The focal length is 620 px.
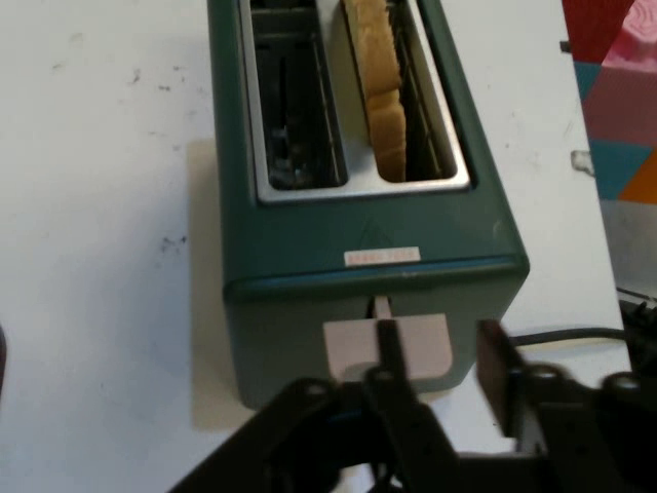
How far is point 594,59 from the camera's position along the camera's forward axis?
2.940 ft

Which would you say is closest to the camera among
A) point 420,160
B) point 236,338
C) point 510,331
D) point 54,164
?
point 236,338

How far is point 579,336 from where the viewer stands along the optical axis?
0.399 metres

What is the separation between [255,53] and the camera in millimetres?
312

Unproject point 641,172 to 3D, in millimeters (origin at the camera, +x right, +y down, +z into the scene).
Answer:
(543, -129, 1092)

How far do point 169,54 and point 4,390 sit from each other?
0.297m

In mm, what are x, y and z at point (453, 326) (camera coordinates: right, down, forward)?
(56, 37, 283)

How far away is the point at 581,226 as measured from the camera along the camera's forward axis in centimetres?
45.0

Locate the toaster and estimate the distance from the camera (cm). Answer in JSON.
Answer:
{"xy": [370, 237], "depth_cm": 25.1}

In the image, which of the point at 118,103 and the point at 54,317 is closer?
the point at 54,317

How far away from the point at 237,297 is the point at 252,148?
0.074m

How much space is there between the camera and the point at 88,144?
0.473m

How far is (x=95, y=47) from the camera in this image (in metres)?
0.528

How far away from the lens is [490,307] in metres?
0.272

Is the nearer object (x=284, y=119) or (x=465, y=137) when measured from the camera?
(x=465, y=137)

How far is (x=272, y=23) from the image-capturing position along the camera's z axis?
0.345 metres

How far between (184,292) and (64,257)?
0.087 metres

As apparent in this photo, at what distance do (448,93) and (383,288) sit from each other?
111 mm

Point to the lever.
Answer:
[427,345]
